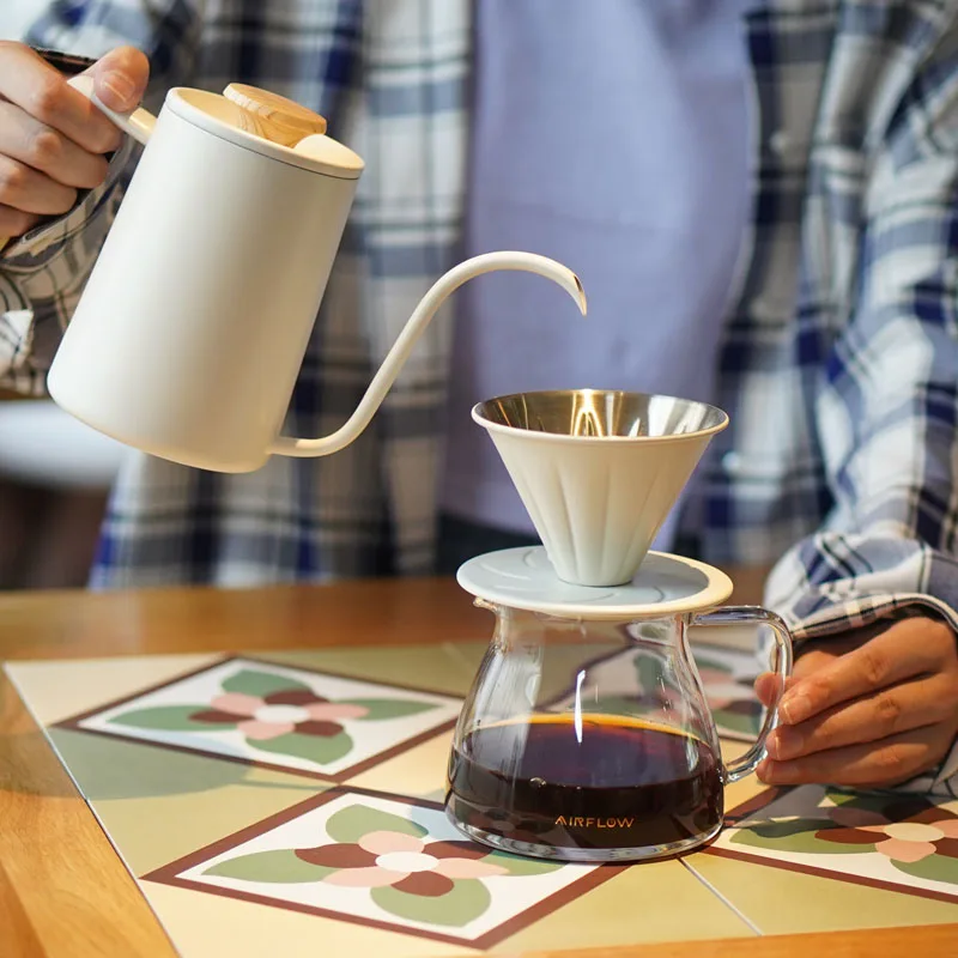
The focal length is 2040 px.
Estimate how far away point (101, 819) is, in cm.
91.4
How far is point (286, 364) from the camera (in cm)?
88.5
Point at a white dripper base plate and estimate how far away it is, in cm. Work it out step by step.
Pixel: (590, 601)
Opposite edges: (456, 577), (729, 592)
Apparent size = √((729 − 456)² + (592 − 577)²) = 273 px
True size ≈ 11.5 cm
Depth = focal length × true size / apparent size = 2040 × 11.5 / 273 = 85.9 cm
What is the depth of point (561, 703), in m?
0.879
